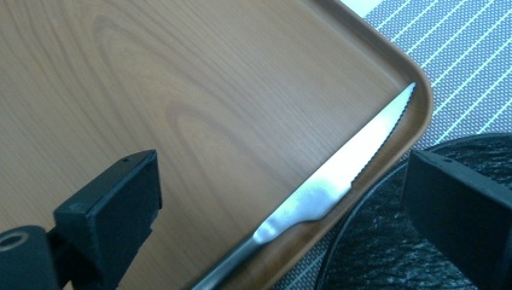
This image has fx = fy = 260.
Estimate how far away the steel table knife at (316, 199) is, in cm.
14.4
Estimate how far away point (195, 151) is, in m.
0.159
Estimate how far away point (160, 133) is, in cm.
16.3
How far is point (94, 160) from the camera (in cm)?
16.1
